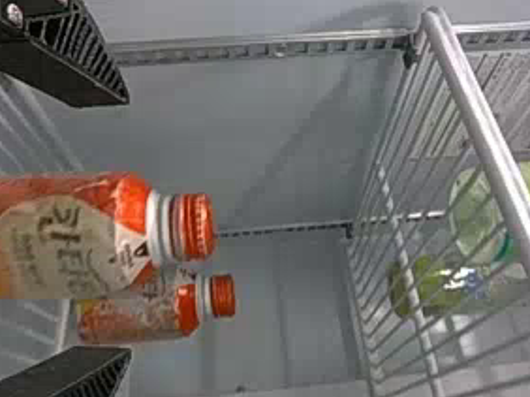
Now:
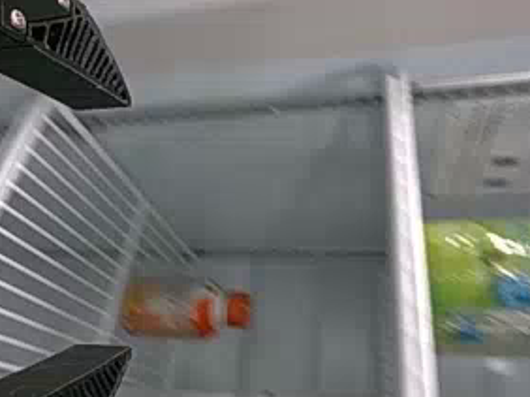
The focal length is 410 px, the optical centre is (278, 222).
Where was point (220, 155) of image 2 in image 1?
[195, 113]
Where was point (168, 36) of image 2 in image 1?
out of view
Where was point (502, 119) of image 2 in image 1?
[498, 71]
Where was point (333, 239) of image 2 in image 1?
[298, 214]
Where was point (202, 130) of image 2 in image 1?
[179, 79]
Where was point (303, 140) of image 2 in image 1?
[298, 93]
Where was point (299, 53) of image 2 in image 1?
out of view
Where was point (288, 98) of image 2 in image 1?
[296, 39]
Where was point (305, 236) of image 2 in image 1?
[269, 211]
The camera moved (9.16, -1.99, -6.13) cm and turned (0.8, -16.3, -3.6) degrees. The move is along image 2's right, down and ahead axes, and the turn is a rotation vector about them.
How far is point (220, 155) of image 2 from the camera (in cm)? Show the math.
In image 1: (195, 113)
Lens distortion: small
Corrected for the turn = (195, 113) rotated by (-0.8, 16.3, 3.6) degrees = (320, 119)
Disparity in x = 320 − 220 = 100 px
Pixels from centre = 320 − 278 = 42 px
Depth = (focal length × move right − pixels from centre × move ahead) / disparity = (410 × 9.16 − 42 × (-6.13)) / 100 = (3755.6 − (-257.46)) / 100 = 4013.06 / 100 = 40.1 cm
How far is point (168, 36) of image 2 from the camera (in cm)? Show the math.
In image 1: out of view, so can't triangulate
Estimated depth ≈ 29.5 cm
